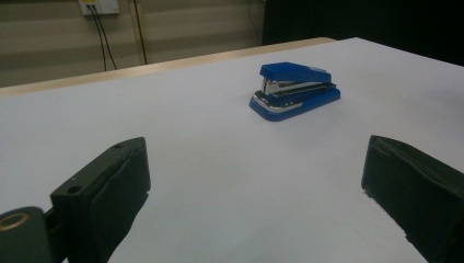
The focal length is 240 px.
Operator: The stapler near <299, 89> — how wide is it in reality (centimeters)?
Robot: 6.6 centimeters.
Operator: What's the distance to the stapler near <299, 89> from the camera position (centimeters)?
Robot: 31.2 centimeters.
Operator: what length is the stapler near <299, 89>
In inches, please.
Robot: 4.5 inches.
